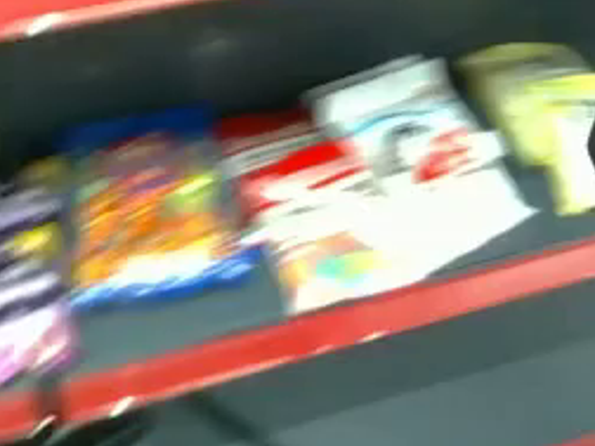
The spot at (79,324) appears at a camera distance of 69.6 cm.
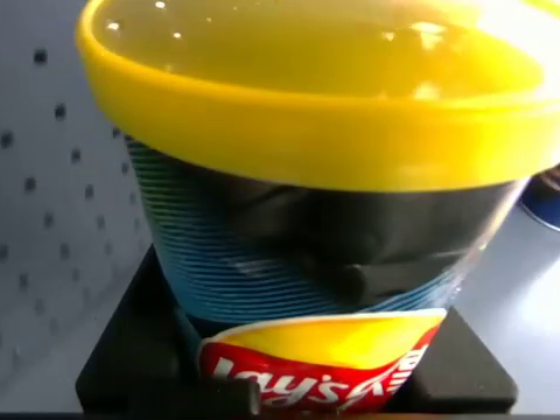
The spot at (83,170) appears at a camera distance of 17.8 cm.
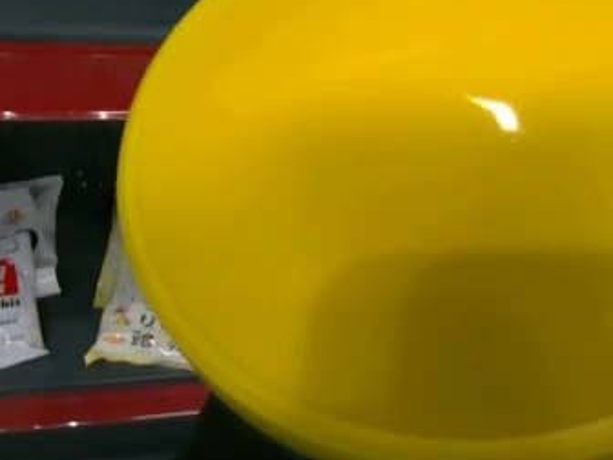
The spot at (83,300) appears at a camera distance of 69.5 cm.
